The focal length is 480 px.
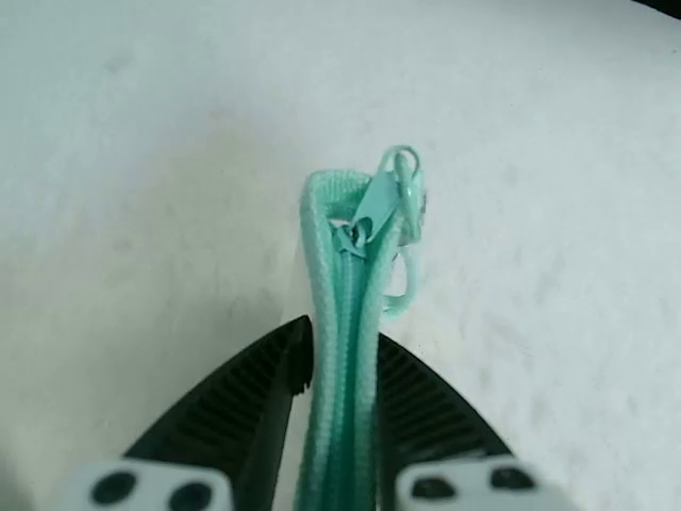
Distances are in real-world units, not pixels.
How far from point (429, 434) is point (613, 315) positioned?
267 millimetres

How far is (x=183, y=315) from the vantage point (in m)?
0.318

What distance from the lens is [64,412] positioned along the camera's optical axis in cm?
30.8

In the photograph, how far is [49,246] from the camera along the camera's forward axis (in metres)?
0.330

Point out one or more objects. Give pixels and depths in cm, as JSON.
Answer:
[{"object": "pouch", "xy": [341, 278], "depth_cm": 13.5}]

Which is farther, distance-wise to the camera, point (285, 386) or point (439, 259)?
point (439, 259)

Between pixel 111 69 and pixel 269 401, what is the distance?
344 mm

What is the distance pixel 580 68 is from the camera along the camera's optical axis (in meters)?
0.342

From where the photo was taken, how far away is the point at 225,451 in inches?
3.32

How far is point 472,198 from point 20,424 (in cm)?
33.0

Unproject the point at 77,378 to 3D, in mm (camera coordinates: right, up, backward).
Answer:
(-178, -79, -312)

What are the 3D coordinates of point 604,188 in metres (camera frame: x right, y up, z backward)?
(0.171, 0.045, -0.325)

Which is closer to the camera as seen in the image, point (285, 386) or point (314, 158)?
point (285, 386)

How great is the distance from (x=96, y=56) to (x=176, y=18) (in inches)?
2.58

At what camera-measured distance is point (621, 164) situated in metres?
0.328

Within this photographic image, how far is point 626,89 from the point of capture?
0.338 metres

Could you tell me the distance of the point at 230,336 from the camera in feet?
1.030
